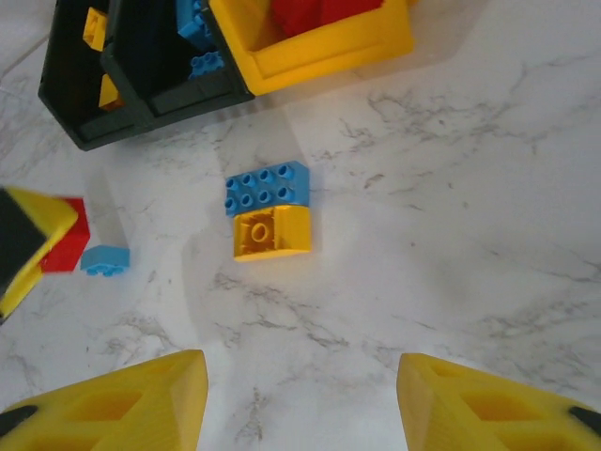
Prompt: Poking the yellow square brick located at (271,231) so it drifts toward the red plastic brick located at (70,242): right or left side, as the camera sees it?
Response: right

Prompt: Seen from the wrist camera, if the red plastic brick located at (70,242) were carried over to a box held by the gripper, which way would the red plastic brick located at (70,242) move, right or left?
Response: right

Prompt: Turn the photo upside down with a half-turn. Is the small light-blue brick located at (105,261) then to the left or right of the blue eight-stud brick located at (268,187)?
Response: right

